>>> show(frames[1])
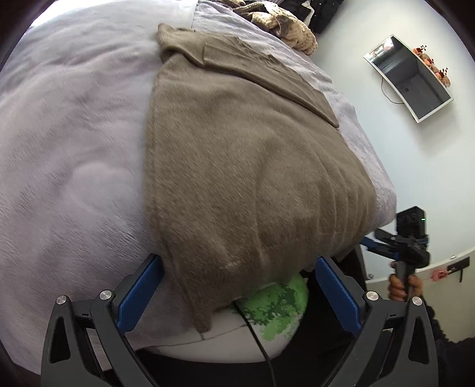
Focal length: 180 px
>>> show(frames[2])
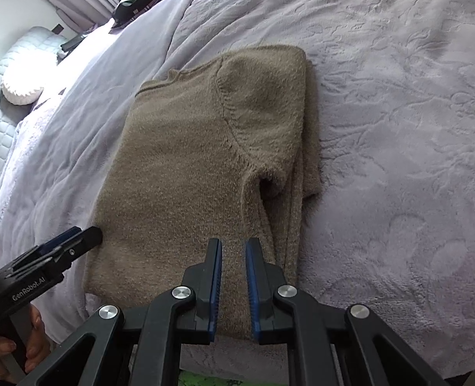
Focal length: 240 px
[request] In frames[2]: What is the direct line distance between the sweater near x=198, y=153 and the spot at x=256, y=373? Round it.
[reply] About 0.16 m.
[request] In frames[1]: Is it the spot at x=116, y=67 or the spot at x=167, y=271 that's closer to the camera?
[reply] The spot at x=167, y=271.
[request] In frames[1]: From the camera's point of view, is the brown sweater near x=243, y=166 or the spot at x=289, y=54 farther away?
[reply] The spot at x=289, y=54.
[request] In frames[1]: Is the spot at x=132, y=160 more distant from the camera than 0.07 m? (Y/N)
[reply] Y.
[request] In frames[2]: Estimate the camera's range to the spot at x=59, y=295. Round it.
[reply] About 0.19 m.
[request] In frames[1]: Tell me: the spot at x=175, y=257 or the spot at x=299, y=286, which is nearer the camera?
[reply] The spot at x=175, y=257.
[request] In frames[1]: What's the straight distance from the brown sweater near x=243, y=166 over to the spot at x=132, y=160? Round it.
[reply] About 0.08 m.
